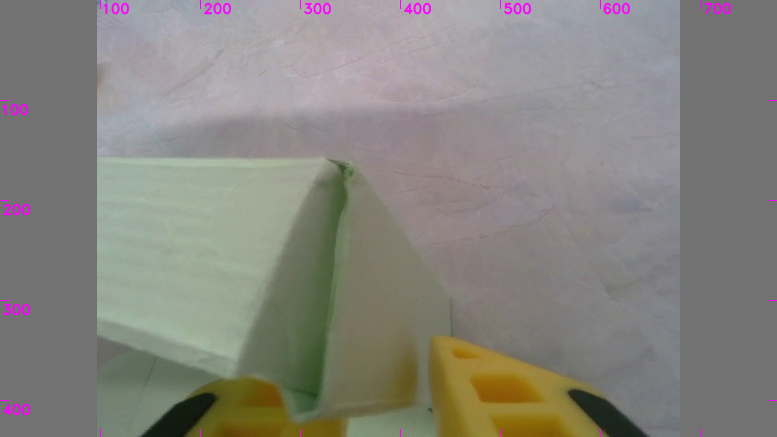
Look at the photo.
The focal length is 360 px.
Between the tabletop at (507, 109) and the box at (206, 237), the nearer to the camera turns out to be the box.
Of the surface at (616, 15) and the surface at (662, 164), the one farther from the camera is the surface at (616, 15).
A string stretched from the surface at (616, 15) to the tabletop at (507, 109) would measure 3 inches.
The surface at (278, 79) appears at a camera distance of 9 inches.
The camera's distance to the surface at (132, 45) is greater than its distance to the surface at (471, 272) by 7 inches.
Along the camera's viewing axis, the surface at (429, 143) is 7 inches out.
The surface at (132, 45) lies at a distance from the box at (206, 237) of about 15 inches.
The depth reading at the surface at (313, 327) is 2 inches.
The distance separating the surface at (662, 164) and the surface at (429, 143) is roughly 4 inches.
